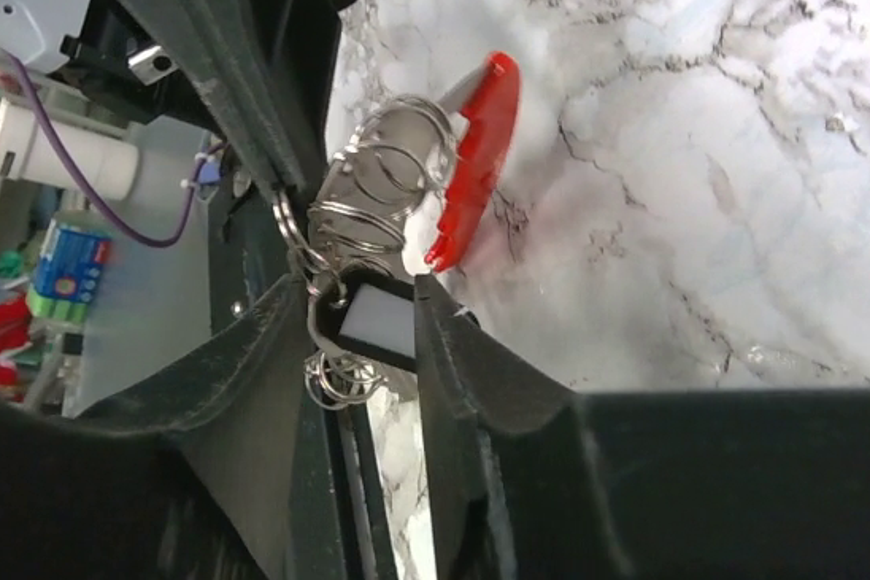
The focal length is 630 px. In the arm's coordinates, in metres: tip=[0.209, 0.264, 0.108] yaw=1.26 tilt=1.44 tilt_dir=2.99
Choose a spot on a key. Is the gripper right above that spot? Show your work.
Key: at (377, 318)
Going straight down, the gripper lands at: (358, 289)
Offset right in the picture ≈ 0.005 m
Offset up in the picture ≈ -0.008 m
Picture right, in the arm's axes = (cos(yaw), sin(yaw)) = (cos(1.26), sin(1.26)) = (0.306, 0.952)
Picture up, in the arm's axes = (-sin(yaw), cos(yaw)) = (-0.952, 0.306)
Move = offset right × picture right + offset up × picture up = 0.005 × (0.306, 0.952) + (-0.008) × (-0.952, 0.306) = (0.009, 0.002) m
Target = tip + move = (0.209, 0.264) + (0.009, 0.002) = (0.218, 0.266) m
Length of the move = √(0.009² + 0.002²) = 0.009 m
Lined up (within 0.02 m)? 0.009 < 0.02, so yes
